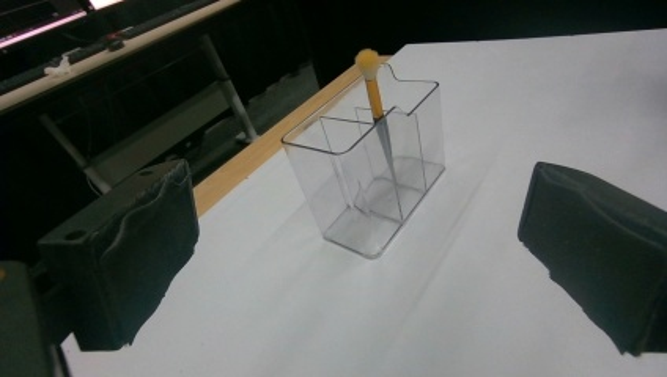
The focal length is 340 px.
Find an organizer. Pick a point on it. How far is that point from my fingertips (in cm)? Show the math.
Where the fingertips would meet: at (363, 194), depth ≈ 11.2 cm
Organizer: at (367, 164), depth ≈ 22.6 cm
Ahead = object depth − fingertip depth = 22.6 − 11.2 = 11.4 cm
Right of the fingertips ≈ 1.2 cm
Down from the fingertips ≈ -1.8 cm
Total distance = √(ahead² + right² + down²) = √(11.4² + 1.2² + (-1.8)²) = 11.6 cm
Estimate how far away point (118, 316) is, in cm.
6.5
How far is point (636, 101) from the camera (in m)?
0.329
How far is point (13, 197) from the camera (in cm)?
121.5
